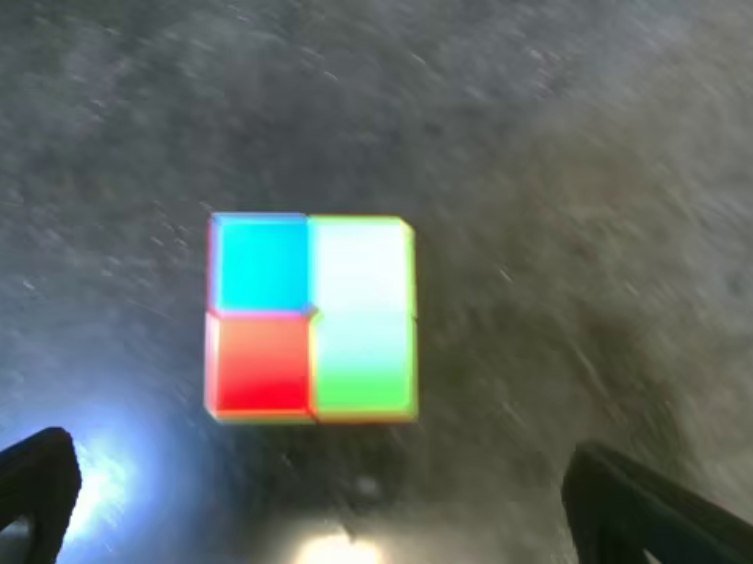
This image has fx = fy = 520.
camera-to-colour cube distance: 131 millimeters.
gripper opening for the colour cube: 52 millimeters.
